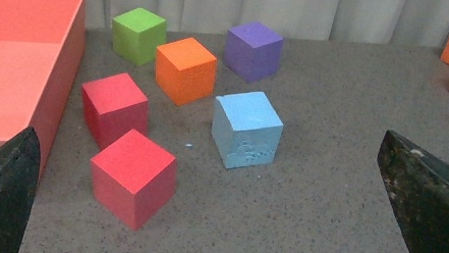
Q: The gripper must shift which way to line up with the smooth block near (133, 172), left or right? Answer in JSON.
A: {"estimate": "left"}
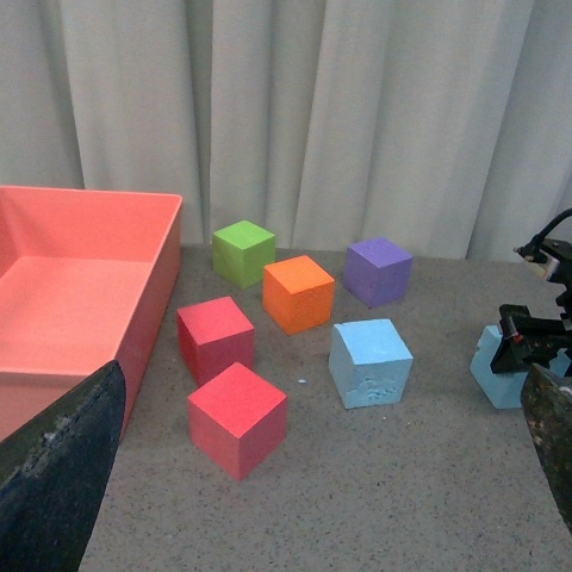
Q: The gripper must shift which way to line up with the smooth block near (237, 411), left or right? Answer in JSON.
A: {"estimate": "left"}
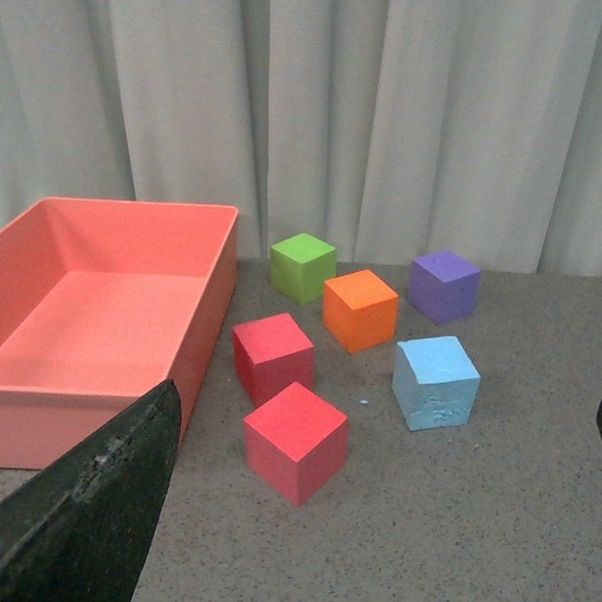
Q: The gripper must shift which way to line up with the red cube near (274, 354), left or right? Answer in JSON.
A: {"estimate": "left"}
